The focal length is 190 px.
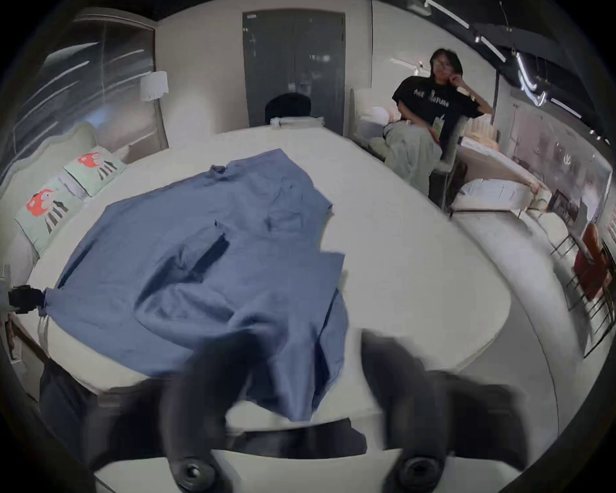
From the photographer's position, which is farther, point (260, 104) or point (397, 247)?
point (260, 104)

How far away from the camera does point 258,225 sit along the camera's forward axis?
0.257 metres

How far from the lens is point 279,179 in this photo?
360 millimetres

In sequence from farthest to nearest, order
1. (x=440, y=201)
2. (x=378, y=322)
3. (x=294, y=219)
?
(x=440, y=201), (x=294, y=219), (x=378, y=322)

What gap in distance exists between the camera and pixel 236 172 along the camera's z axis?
1.269 feet

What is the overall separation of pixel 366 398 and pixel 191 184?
1.668 ft

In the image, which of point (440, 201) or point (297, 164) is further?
point (440, 201)

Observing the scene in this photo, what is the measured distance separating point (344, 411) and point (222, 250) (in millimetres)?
215

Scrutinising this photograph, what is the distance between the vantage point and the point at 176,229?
0.260 metres

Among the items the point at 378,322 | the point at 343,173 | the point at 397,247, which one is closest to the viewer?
the point at 378,322

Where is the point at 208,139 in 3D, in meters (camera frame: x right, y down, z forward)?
(-0.640, -0.695, 0.971)

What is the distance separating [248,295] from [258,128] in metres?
1.242

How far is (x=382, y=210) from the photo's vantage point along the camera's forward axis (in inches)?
11.79

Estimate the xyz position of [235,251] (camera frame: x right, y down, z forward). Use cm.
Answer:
(-9.0, 0.6, 21.9)

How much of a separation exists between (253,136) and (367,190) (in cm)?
76.7

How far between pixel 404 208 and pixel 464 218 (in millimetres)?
1575

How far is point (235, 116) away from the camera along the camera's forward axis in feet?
7.231

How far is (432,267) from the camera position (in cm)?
20.8

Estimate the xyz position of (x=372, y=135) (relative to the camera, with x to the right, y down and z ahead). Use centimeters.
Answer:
(81.9, -141.6, 200.9)

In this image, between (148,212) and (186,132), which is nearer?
(148,212)

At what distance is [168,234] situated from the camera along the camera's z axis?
0.818ft

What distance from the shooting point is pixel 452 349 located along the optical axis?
129 millimetres

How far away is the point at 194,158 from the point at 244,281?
0.695m
